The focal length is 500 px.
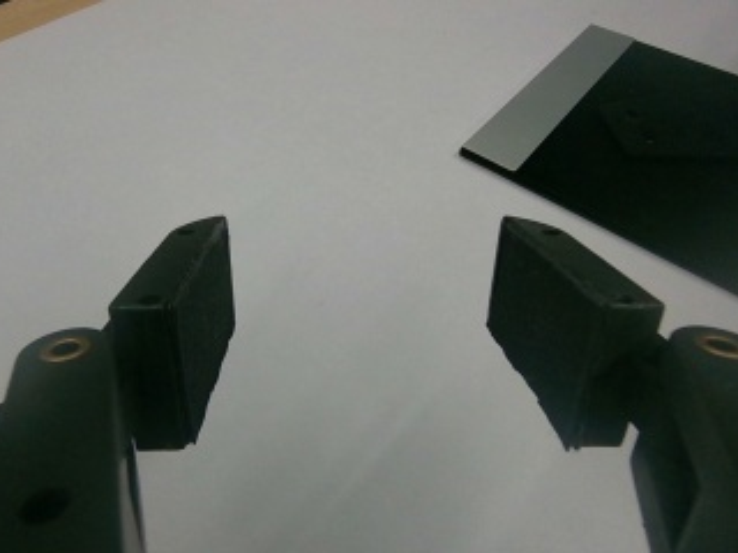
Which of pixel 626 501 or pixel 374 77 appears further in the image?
pixel 374 77

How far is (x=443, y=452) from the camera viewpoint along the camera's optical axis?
16.4 cm

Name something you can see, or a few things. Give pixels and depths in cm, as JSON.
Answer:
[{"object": "plate", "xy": [681, 201], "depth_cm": 23.8}]

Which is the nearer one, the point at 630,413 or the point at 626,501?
the point at 630,413

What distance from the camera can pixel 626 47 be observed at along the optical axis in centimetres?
31.6

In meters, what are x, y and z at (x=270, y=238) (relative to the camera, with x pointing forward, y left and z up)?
(0.212, 0.042, 0.016)

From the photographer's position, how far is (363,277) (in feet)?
0.668

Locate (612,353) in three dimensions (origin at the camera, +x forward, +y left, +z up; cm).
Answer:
(8.1, -3.8, -1.2)

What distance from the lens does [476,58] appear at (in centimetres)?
30.6

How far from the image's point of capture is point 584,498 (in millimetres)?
159

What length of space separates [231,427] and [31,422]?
0.361 feet

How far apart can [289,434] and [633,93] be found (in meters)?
0.260

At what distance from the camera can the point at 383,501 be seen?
153mm

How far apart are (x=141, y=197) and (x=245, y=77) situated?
0.105m

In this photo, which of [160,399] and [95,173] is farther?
[95,173]

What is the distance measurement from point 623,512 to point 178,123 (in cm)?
25.3

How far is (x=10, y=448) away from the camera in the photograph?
0.176 ft

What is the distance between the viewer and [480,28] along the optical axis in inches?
12.96
